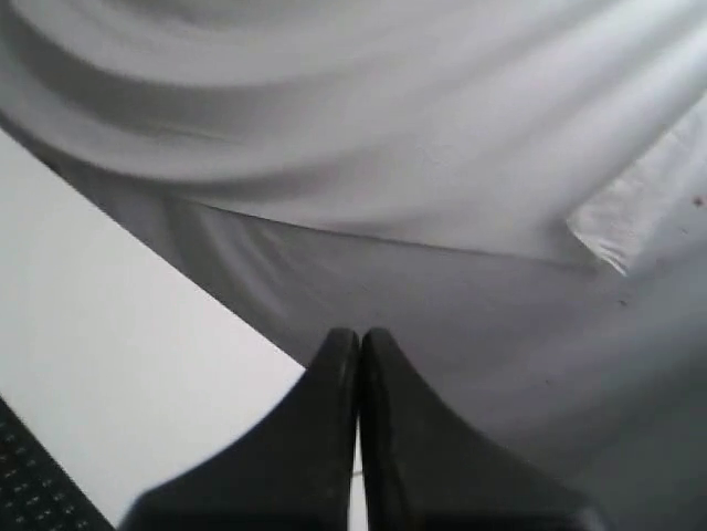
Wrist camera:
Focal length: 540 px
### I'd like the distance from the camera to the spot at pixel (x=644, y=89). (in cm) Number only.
99.9

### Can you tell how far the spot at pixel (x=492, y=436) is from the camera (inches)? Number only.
53.5

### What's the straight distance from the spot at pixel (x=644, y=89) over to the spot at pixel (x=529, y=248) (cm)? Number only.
37.1

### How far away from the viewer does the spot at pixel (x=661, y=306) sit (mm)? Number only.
1100

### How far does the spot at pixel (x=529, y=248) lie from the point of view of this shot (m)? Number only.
1.173

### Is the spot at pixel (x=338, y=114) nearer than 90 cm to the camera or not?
No.

